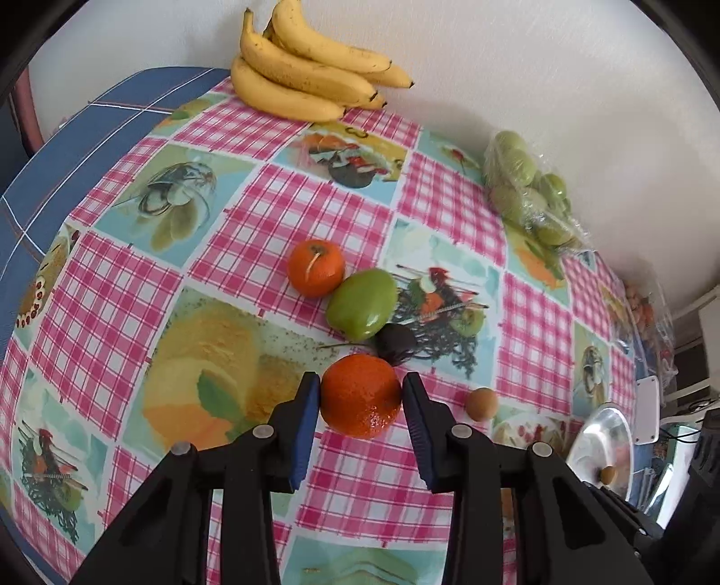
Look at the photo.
- closer one? the surface at (430, 272) / the surface at (449, 457)
Tell me briefly.
- Looks like the surface at (449, 457).
- How far is the surface at (524, 415) from me, looking through this camera? Tell me briefly.
- It's about 20cm away.
- How long would a straight line from the surface at (292, 506) to the surface at (215, 370) be? Tell me briefly.
- About 10cm.
- How far does the surface at (292, 506) lie from the point of view of this shot? Tell me briefly.
- 13cm.
- What's the camera's distance to the surface at (215, 370)? Tell me briefly.
- 15cm, roughly.
